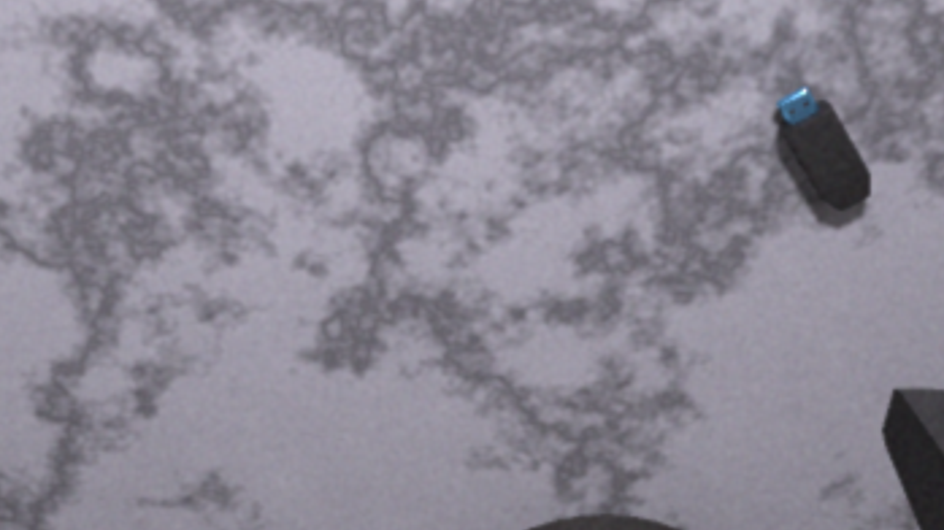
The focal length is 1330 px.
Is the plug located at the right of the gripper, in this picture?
Yep

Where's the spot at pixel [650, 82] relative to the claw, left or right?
Right

